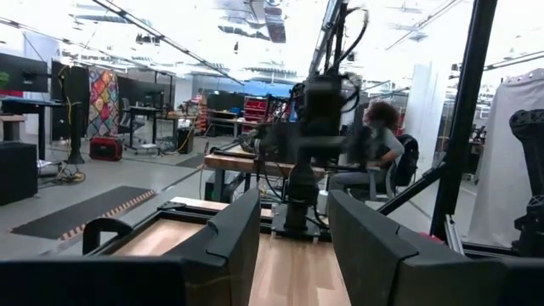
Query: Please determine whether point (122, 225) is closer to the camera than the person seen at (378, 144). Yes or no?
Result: No.
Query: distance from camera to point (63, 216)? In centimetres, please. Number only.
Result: 252.8
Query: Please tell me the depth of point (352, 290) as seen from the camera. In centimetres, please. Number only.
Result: 8.2
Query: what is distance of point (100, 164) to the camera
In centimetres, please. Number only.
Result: 448.4
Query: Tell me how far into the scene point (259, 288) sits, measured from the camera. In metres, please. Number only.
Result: 0.496
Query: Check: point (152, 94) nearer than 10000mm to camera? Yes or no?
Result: Yes.
